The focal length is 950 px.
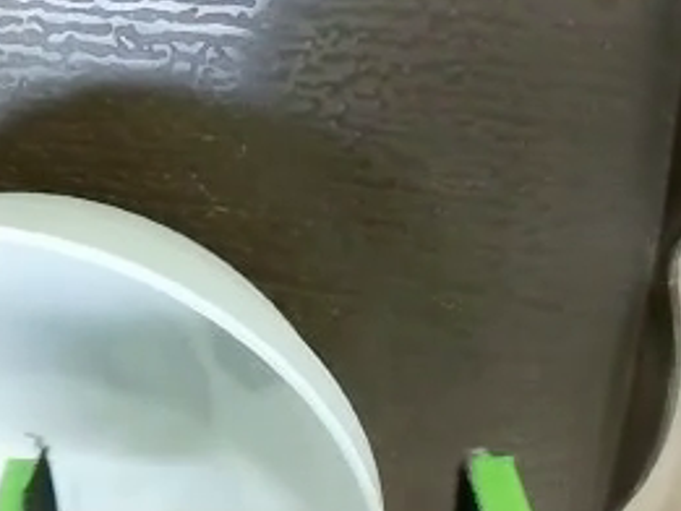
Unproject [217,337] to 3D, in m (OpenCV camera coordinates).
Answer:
(-0.021, 0.014, 0.165)

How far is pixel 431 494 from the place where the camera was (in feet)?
0.64

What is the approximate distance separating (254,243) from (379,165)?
0.088ft

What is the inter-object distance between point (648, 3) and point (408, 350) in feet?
0.25

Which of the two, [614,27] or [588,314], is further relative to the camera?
[588,314]

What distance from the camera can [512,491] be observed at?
0.13m

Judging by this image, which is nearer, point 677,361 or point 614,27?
point 614,27

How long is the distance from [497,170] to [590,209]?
0.02 meters

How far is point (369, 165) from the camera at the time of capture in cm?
16.4

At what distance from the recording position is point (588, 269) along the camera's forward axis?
6.82 inches

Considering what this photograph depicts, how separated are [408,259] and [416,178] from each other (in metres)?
0.02

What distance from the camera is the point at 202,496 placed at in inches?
6.74

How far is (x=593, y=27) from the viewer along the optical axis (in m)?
0.15

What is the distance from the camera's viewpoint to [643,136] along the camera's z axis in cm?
16.2

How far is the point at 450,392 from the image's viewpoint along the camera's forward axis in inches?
7.25

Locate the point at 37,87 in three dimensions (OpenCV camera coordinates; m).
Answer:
(-0.052, -0.029, 0.157)

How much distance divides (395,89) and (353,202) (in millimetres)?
22

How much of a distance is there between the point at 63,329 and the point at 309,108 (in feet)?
0.19

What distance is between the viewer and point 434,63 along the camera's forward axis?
15.6 cm

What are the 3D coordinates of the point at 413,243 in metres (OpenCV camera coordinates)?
(0.013, -0.002, 0.170)
